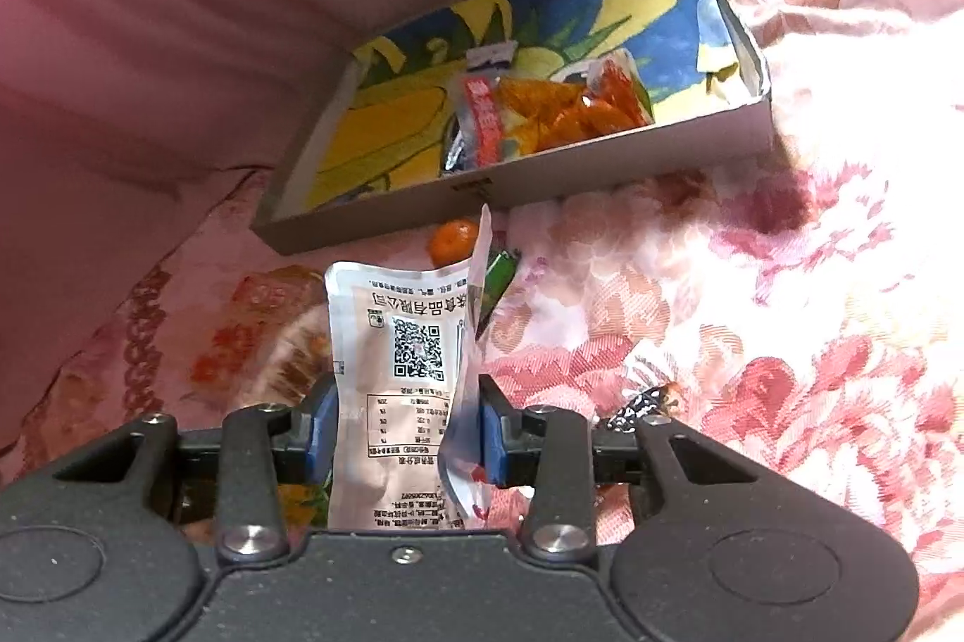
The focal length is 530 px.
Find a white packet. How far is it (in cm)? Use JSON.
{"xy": [402, 329], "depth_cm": 12.4}
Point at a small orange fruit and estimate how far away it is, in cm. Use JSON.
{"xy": [453, 243], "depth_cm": 28.4}
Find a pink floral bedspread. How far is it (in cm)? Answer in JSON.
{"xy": [793, 285], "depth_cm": 19.1}
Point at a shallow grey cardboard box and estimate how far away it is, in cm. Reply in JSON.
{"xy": [739, 132], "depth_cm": 21.7}
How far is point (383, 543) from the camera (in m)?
0.057
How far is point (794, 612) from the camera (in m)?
0.035
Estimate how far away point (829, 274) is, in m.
0.181
